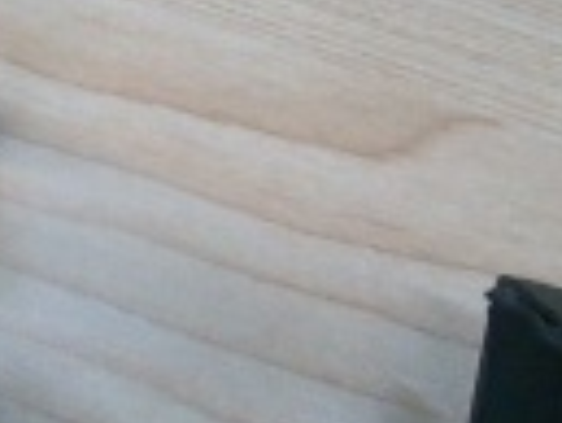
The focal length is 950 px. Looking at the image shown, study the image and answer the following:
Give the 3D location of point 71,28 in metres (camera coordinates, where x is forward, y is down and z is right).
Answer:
(0.142, -0.027, -0.031)

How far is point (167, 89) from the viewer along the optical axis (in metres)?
0.137

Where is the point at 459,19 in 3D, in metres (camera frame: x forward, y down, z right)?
(0.153, -0.028, 0.026)

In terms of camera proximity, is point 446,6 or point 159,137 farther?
point 446,6

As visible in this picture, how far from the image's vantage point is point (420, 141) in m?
0.139

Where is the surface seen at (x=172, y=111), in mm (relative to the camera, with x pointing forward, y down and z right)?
(135, -14, -16)

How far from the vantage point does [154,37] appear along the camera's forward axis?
0.143m

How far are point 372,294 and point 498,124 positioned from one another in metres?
0.035

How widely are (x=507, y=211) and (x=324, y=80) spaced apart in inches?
1.24

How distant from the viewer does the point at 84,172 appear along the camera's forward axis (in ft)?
0.417

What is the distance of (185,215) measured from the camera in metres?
0.126

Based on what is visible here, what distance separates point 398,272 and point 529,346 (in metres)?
0.039

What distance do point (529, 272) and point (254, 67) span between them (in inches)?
1.87

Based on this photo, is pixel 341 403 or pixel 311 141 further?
pixel 311 141

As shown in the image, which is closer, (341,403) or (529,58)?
(341,403)

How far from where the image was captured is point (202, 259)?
122 millimetres

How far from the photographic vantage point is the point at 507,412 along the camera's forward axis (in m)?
0.091

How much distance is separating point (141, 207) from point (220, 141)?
16 mm

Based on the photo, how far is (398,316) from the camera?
4.81 inches

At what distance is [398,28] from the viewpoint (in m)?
0.151
